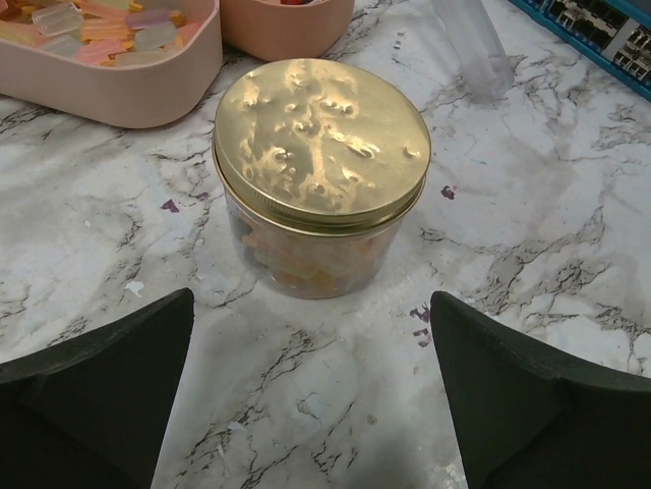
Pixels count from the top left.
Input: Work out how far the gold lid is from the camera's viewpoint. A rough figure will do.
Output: The depth is 15 cm.
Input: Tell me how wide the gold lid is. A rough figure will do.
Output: Looks like 8 cm.
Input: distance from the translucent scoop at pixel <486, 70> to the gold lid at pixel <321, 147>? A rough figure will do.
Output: Close to 19 cm.
